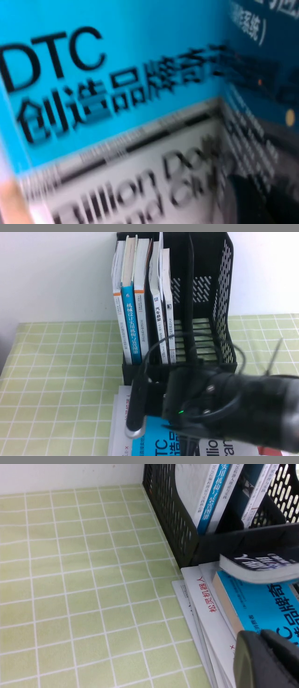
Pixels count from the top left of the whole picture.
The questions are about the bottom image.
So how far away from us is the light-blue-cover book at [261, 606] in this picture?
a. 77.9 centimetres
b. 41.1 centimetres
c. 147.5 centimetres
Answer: b. 41.1 centimetres
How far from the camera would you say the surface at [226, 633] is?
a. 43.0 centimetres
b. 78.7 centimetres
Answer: a. 43.0 centimetres
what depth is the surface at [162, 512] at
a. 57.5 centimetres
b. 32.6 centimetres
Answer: a. 57.5 centimetres
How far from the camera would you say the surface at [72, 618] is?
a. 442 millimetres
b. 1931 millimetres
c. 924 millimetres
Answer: a. 442 millimetres
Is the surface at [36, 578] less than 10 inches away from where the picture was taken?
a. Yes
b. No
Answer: b. No
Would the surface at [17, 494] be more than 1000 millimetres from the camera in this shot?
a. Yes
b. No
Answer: b. No
